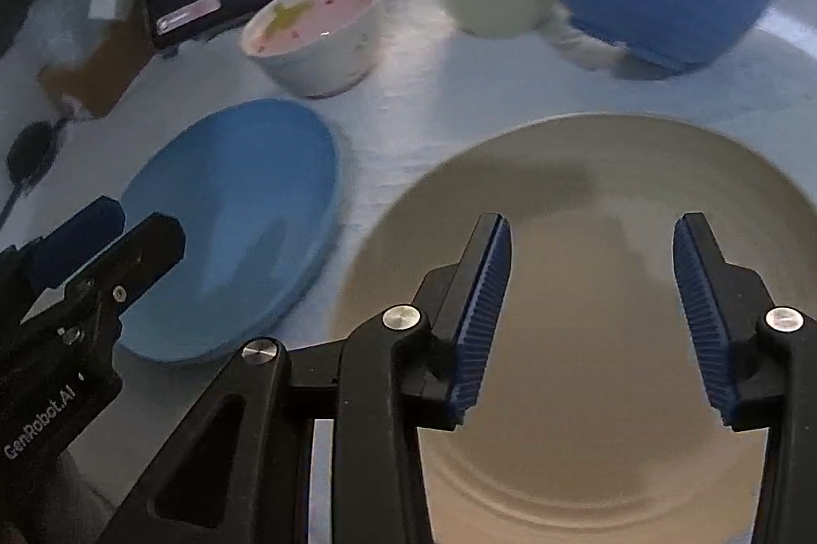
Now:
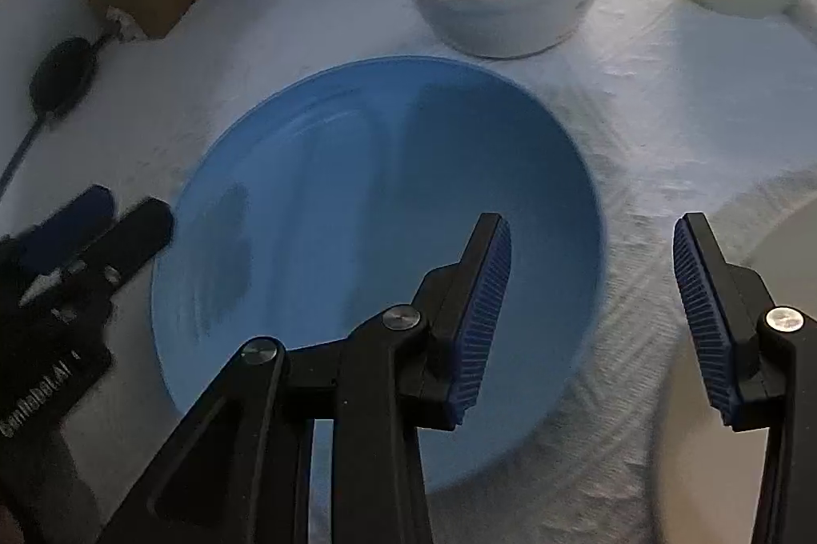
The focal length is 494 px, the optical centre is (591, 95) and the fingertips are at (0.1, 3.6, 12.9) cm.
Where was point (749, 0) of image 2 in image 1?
[500, 23]
